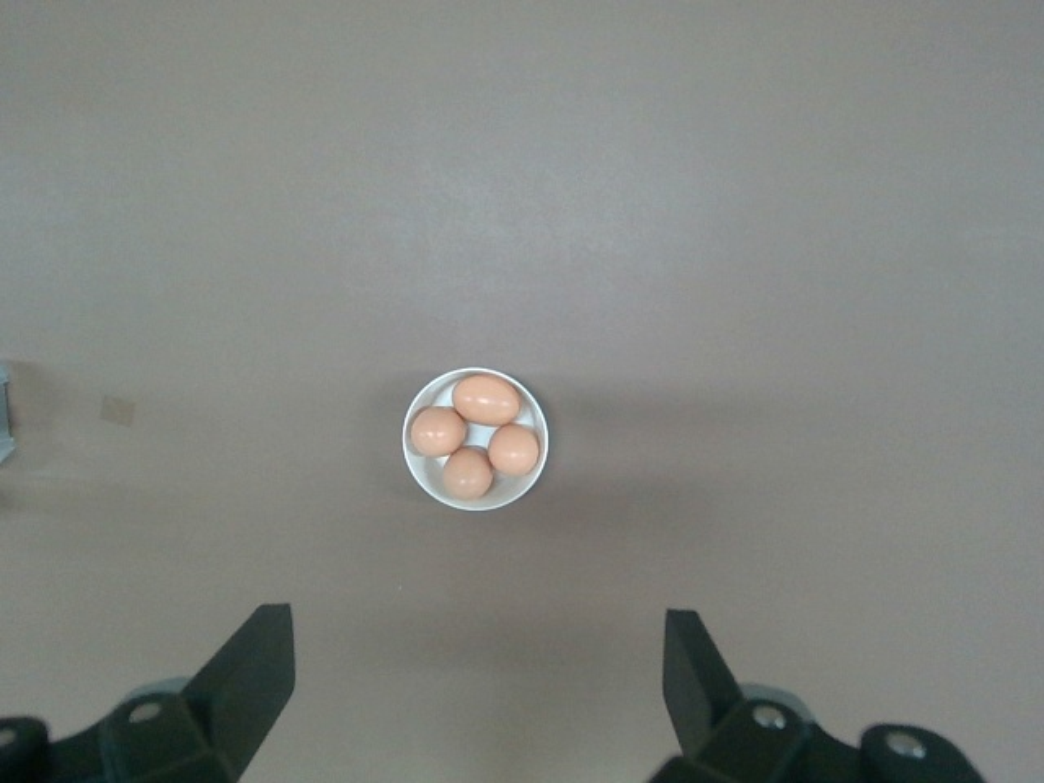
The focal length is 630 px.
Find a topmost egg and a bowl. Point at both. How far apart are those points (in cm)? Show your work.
Topmost egg: at (486, 400), depth ≈ 51.2 cm
Bowl: at (509, 488), depth ≈ 52.9 cm
Gap in the image plane ≈ 7.6 cm
Depth gap = 52.9 - 51.2 = 1.7 cm
Distance = √(gap in the image plane² + depth gap²) = √(7.6² + 1.7²) = 7.8 cm
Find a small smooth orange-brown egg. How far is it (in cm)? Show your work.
Pixel: (513, 444)
Opposite edges: (488, 450), (539, 450)
Apparent size = 539 - 488 = 51 px
True size ≈ 4.2 cm
Depth = focal length × true size / apparent size = 630 × 4.2 / 51 = 51.9 cm
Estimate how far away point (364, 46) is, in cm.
51.7
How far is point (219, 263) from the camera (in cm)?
54.7
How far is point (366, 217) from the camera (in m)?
0.537
